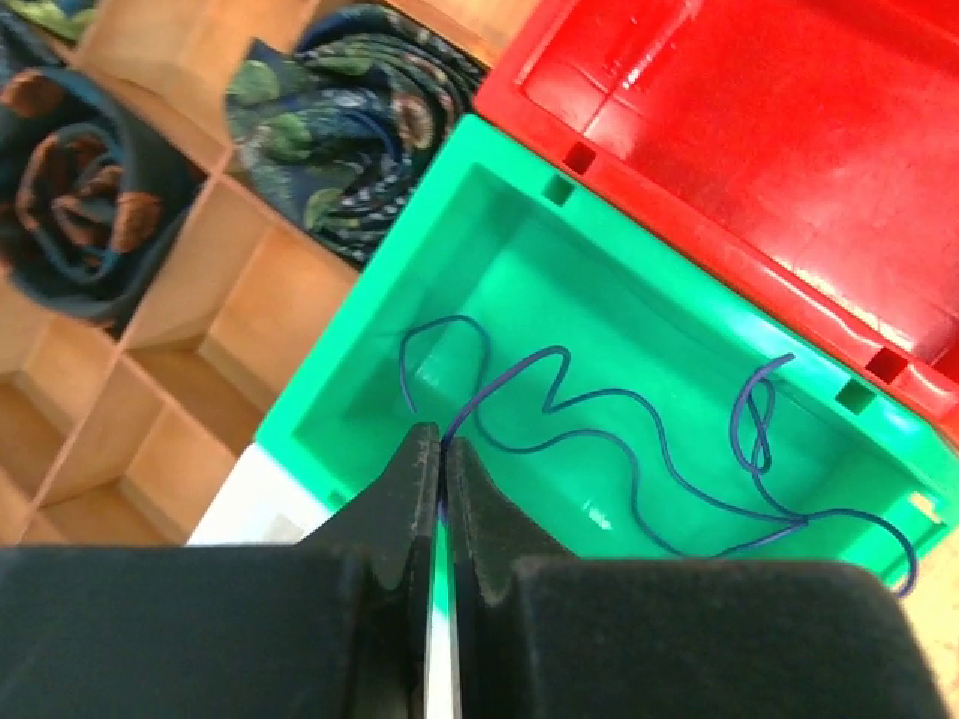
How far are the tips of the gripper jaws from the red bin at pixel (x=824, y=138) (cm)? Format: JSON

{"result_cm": 17.5}

